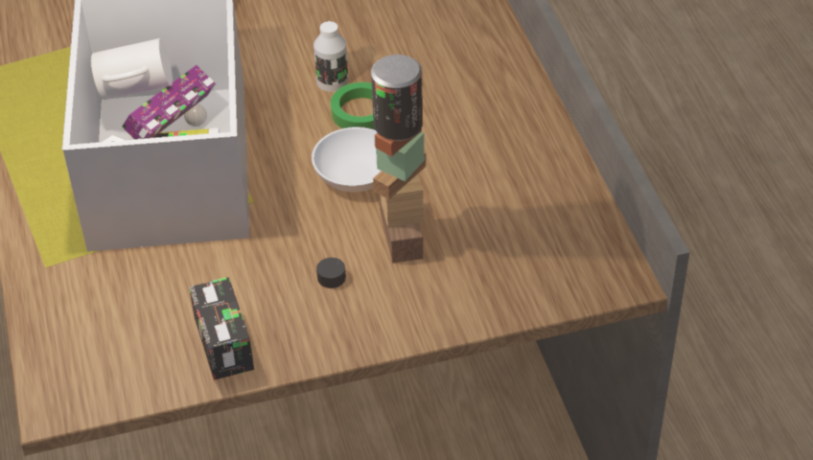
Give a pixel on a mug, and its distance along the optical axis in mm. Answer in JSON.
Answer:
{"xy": [131, 69], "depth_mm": 2536}

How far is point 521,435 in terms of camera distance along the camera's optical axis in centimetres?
307.2

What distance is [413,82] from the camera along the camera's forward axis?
7.299ft

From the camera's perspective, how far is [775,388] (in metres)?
3.143

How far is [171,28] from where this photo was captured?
263.7cm

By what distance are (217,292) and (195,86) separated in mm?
459

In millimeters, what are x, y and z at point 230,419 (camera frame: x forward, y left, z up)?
(3114, 354, -381)

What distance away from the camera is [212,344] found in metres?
2.237

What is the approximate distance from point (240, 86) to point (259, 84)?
16.3 cm

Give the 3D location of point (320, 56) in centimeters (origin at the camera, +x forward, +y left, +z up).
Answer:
(268.9, 14.9, 30.2)

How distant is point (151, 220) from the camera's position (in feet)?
8.005

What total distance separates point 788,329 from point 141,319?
4.916ft

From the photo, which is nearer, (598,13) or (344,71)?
(344,71)

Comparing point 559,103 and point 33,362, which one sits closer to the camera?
point 33,362

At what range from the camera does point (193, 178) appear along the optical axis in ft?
7.824

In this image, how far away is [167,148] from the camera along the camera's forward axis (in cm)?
233.5

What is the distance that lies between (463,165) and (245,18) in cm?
57.0

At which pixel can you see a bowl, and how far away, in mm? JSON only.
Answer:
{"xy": [347, 159], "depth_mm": 2608}

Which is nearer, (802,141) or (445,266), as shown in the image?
(445,266)
